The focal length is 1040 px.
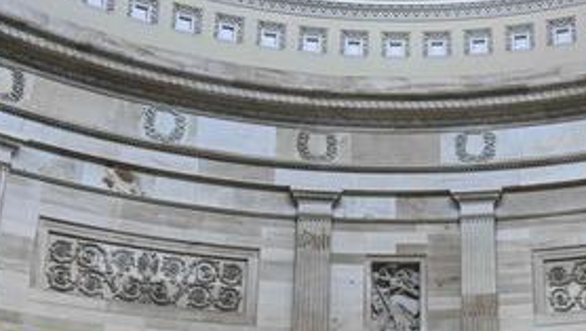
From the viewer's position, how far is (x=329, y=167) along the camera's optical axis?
73.5 ft

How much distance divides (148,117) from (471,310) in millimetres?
7719

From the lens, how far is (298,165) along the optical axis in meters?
22.4

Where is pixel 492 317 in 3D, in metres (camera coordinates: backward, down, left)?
(-20.69, 3.07, -4.01)

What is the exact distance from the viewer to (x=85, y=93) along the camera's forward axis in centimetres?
2152

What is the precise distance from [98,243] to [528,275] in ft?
28.2

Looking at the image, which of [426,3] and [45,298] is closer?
[45,298]

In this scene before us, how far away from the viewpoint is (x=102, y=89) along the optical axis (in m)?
21.7

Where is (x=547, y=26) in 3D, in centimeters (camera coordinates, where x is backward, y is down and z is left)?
(-2281, -312, -567)

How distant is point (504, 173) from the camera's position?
21.8 m

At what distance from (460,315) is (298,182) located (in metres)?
4.43

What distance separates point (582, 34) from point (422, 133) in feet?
13.6

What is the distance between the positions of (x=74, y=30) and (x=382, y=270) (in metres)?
7.91

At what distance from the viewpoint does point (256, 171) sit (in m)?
22.2

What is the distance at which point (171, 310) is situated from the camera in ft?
68.8

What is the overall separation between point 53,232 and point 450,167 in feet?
26.7

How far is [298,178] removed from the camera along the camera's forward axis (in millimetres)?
22311

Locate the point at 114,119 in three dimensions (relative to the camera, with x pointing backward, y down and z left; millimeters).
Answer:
(-21621, -936, 3556)

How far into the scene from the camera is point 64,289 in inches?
798
